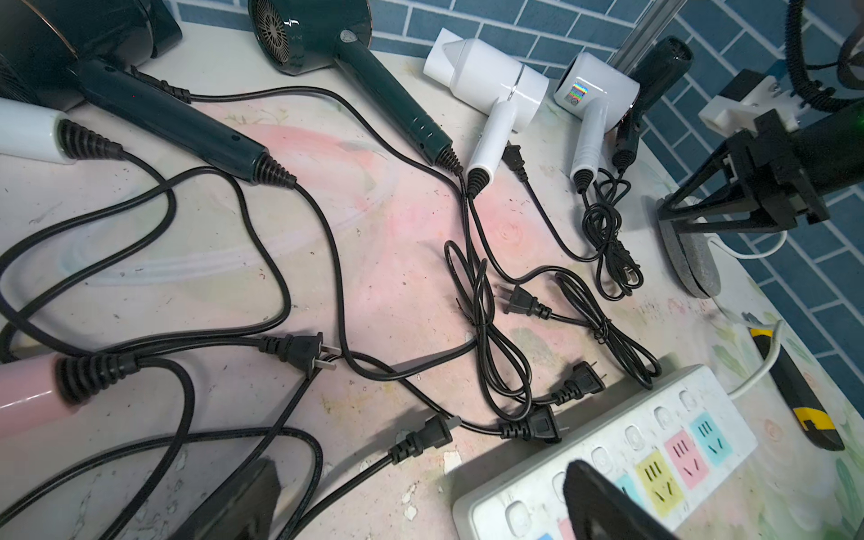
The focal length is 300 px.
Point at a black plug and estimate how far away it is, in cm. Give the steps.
Position in the image: (433, 435)
Endpoints: (388, 451), (461, 421)
Apparent span = √((461 − 388)² + (451 − 421)²) = 79 px
Real span ≈ 5.1 cm
Depth = focal length × real span ÷ apparent span = 300 × 5.1 ÷ 79 = 19.4 cm
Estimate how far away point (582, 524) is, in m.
0.089
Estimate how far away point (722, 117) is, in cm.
29.5
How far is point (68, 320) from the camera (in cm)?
18.1
